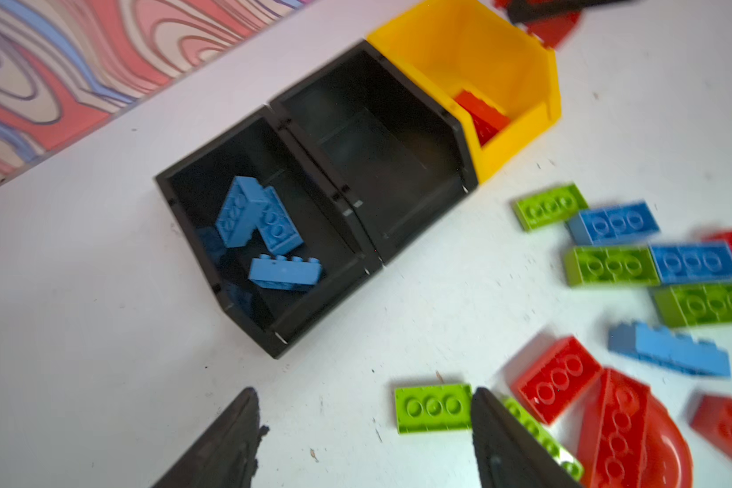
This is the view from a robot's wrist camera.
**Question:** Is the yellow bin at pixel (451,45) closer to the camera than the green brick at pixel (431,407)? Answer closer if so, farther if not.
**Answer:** farther

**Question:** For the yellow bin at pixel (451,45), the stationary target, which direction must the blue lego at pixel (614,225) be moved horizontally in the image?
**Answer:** left

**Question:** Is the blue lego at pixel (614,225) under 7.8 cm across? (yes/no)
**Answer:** Yes

